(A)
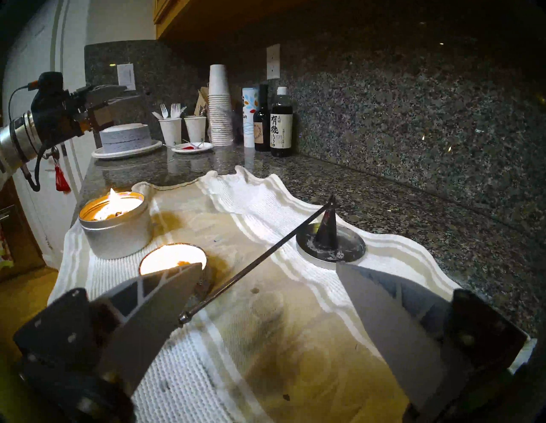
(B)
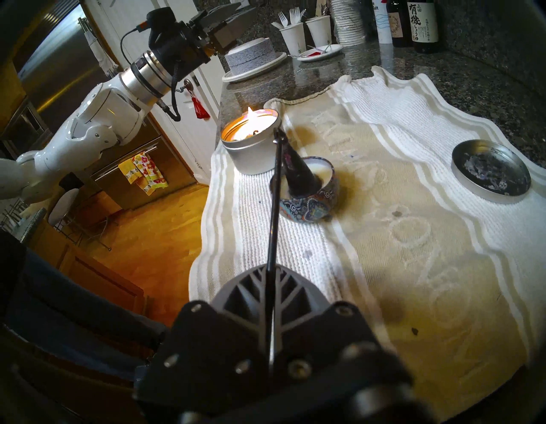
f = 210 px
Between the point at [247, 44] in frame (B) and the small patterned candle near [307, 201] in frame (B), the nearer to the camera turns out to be the small patterned candle near [307, 201] in frame (B).
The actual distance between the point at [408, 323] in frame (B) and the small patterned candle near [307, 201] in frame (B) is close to 10.6 cm.
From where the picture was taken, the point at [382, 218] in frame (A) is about 32.1 cm away.
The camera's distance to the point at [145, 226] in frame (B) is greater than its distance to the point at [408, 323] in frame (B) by 180.2 cm.
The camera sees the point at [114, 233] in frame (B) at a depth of 205.4 cm.
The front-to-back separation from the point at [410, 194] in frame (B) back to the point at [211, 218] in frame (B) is 6.2 cm.
